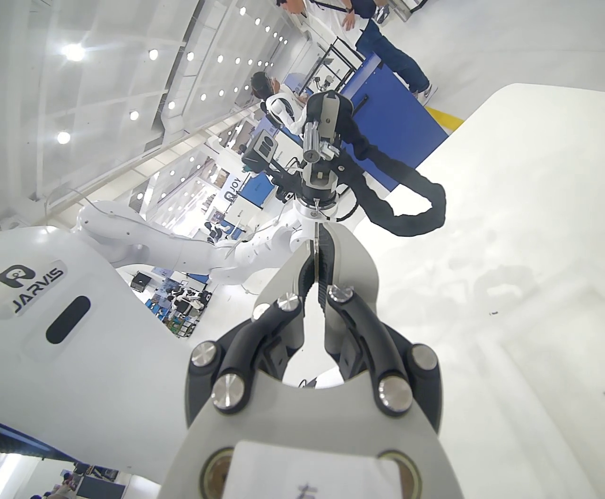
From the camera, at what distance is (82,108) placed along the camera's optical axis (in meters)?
3.060

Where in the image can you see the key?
[316, 229]

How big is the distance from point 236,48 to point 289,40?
131.5 centimetres

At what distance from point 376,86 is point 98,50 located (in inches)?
155.57

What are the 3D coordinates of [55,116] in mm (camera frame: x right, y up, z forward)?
(-3298, 1663, 2771)

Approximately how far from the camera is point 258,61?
5.404m

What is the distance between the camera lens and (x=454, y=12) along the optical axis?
2654 millimetres

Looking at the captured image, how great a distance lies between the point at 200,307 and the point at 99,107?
3.728 meters

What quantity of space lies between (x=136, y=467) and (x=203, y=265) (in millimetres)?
347

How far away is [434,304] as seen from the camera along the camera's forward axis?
39.7 centimetres

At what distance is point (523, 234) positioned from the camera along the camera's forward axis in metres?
0.337

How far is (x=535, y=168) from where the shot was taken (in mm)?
369

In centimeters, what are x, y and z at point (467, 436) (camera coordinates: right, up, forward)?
(20.9, -24.6, 26.1)

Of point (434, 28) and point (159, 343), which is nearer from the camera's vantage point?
point (159, 343)

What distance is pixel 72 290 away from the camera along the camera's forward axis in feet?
0.931

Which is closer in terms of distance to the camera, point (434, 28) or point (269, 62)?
point (434, 28)

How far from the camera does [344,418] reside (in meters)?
0.054

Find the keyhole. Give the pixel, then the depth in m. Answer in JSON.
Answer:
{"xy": [309, 155], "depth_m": 0.264}
